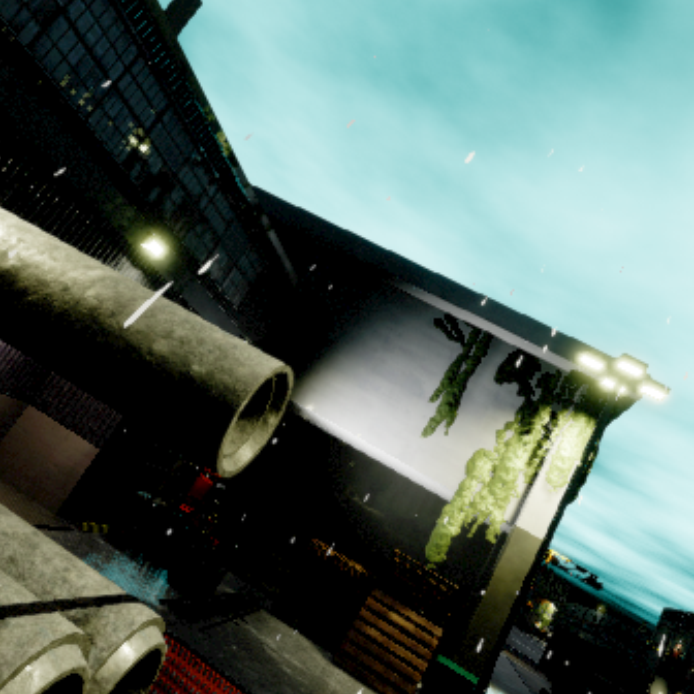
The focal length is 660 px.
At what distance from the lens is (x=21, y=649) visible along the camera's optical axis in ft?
11.2

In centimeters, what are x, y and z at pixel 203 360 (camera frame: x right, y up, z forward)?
(-114, -9, 543)

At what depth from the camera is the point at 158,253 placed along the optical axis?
1231 cm

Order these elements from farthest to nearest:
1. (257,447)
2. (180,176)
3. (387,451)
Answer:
1. (387,451)
2. (180,176)
3. (257,447)

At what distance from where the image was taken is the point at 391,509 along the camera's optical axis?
78.8 feet

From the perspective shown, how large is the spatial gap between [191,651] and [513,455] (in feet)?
48.0

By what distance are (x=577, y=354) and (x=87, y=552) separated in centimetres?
1408

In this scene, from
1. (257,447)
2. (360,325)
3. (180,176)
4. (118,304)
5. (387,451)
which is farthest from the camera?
(360,325)

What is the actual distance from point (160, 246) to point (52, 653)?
957 cm

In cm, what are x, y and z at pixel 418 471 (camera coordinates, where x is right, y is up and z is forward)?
(223, -375, 2040)

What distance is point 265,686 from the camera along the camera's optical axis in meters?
11.5

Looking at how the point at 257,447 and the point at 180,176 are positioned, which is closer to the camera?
the point at 257,447

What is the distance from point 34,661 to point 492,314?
718 inches

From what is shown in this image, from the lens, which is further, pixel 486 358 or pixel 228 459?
pixel 486 358

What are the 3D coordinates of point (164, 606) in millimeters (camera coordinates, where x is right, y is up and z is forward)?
(-3291, -4677, 12614)

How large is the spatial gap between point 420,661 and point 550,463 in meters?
6.76

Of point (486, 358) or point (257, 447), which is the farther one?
point (486, 358)

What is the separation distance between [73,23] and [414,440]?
49.3 feet

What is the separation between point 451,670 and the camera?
16837mm

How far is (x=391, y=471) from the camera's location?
80.1ft

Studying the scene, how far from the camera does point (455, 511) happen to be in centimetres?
1974

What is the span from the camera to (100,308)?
18.6 ft

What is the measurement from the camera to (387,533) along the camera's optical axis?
23.8 m
